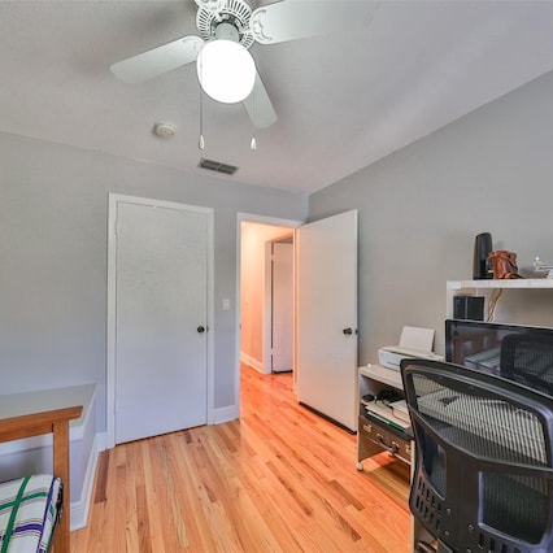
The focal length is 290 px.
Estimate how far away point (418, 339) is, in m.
2.027
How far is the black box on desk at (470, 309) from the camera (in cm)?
153.5
